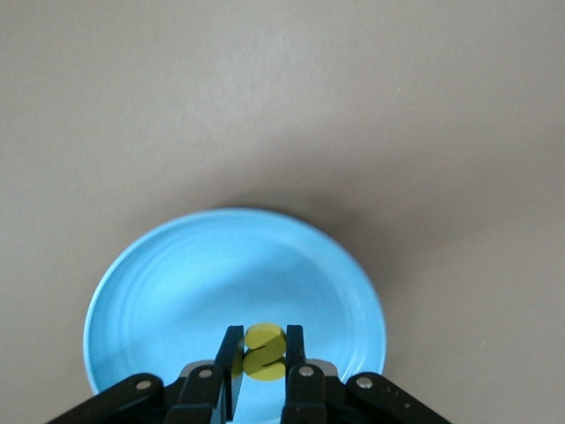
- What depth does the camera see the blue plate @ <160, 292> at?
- 233 mm
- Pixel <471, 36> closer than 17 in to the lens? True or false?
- true
